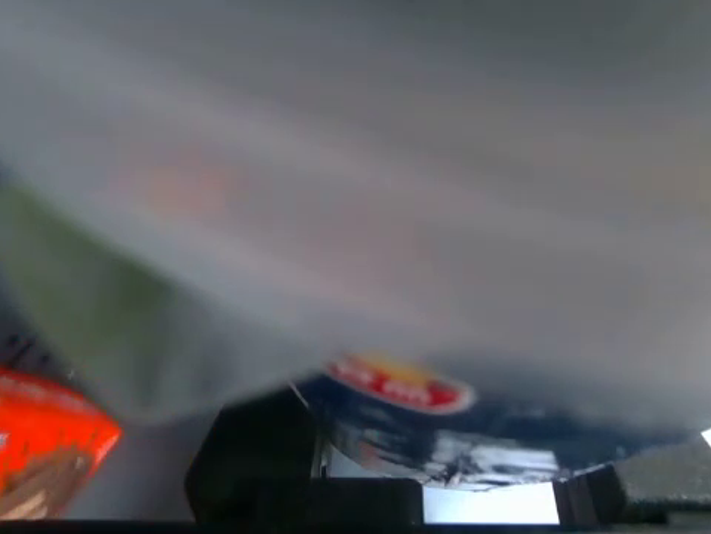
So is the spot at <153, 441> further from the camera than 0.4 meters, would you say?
nope
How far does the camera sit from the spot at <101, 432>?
approximately 0.259 meters
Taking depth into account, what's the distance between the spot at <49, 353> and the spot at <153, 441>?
approximately 0.070 meters
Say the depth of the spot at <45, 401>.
approximately 0.229 meters
